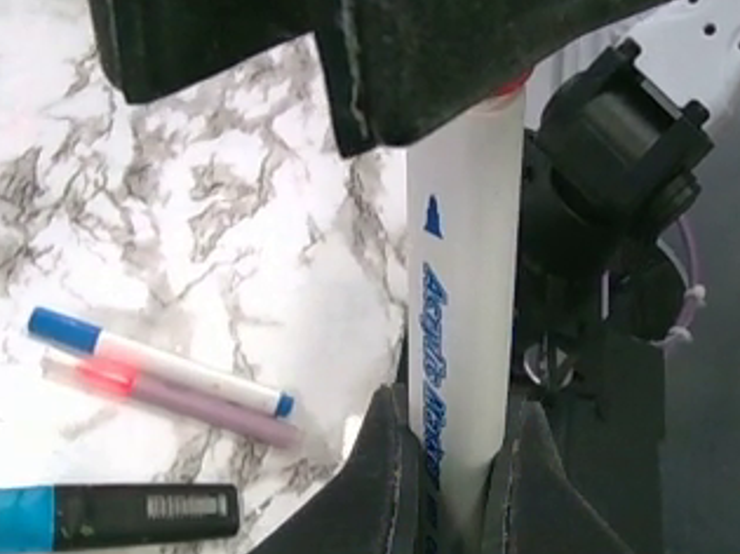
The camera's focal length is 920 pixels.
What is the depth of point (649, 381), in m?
0.55
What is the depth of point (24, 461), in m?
0.38
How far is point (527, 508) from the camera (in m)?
0.10
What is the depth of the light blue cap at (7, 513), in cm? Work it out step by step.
Real size ≈ 2.4 cm
Opposite edges: (7, 489), (7, 552)
Apparent size = 552 - 489 = 63 px
Distance from the camera = focal length × real size / apparent size = 920 × 2.4 / 63 = 35.0 cm
